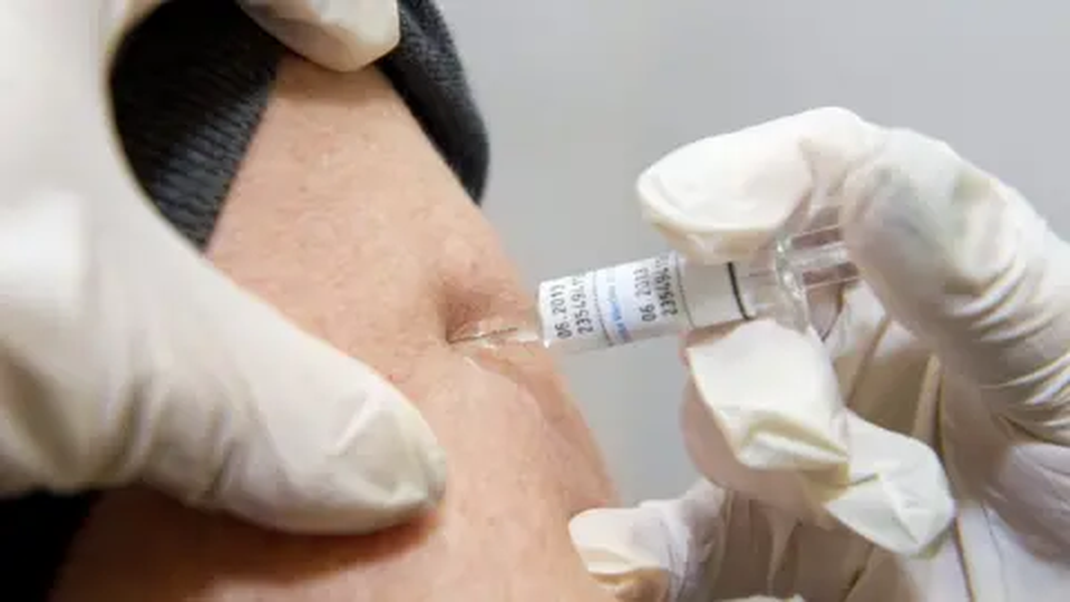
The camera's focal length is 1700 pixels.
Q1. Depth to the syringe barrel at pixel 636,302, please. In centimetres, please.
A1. 21.7 centimetres

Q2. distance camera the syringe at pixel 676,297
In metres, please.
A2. 0.216 metres

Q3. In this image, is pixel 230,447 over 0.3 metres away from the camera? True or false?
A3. false

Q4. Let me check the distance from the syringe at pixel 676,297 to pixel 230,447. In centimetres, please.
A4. 7.1 centimetres

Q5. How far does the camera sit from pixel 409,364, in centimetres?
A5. 19.9 centimetres

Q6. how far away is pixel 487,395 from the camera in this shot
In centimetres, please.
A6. 20.3 centimetres

